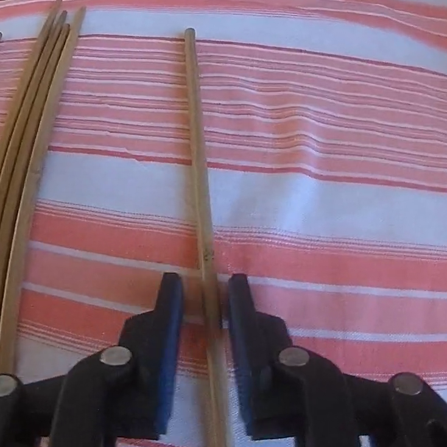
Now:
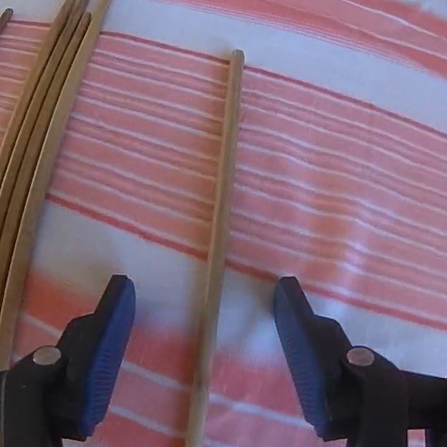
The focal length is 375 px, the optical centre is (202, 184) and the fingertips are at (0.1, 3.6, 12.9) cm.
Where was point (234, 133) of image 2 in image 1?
[196, 81]
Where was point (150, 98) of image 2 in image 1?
[125, 70]
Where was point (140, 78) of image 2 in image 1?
[115, 59]
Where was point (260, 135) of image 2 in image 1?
[217, 79]
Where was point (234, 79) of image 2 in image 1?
[189, 48]
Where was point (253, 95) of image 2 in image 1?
[207, 56]
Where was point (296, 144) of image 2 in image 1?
[247, 80]
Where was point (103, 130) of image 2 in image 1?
[91, 97]
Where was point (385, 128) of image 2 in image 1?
[316, 62]
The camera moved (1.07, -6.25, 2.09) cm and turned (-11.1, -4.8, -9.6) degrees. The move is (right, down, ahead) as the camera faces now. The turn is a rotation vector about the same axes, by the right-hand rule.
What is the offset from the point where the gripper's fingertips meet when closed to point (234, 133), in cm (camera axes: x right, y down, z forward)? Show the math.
In image 1: (196, 81)
Lens distortion: small
Corrected for the turn = (196, 81) rotated by (11.1, 4.8, 9.6) degrees = (253, 0)
Disparity in y = 0 - 133 = -133 px
Pixels from centre = 0 - 184 = -184 px
Depth = (focal length · move down - pixels from centre · move ahead) / disparity = (375 · (-6.25) - (-184) · 2.09) / (-133) = (-2343.75 - (-384.56)) / (-133) = -1959.19 / (-133) = 14.7 cm
Right of the camera = (x - centre x) · depth / focal length = (234 - 202) · 14.7 / 375 = 1.3 cm
Down from the camera = (y - centre y) · depth / focal length = (133 - 184) · 14.7 / 375 = -2.0 cm
Offset = (right, down, depth) - fingertips = (1.3, -2.0, 14.7) - (0.1, 3.6, 12.9) = (1.2, -5.6, 1.8) cm
Between the fingers? no
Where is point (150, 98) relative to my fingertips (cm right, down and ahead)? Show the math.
In image 1: (125, 70)
Lens distortion: small
Corrected for the turn = (125, 70) rotated by (11.1, 4.8, 9.6) degrees = (180, -23)
Disparity in y = -23 - 98 = -121 px
Pixels from centre = -23 - 184 = -207 px
Depth = (focal length · move down - pixels from centre · move ahead) / disparity = (375 · (-6.25) - (-207) · 2.09) / (-121) = (-2343.75 - (-432.63)) / (-121) = -1911.12 / (-121) = 15.8 cm
Right of the camera = (x - centre x) · depth / focal length = (150 - 202) · 15.8 / 375 = -2.2 cm
Down from the camera = (y - centre y) · depth / focal length = (98 - 184) · 15.8 / 375 = -3.6 cm
Offset = (right, down, depth) - fingertips = (-2.2, -3.6, 15.8) - (0.1, 3.6, 12.9) = (-2.3, -7.2, 2.9) cm
Between the fingers? no
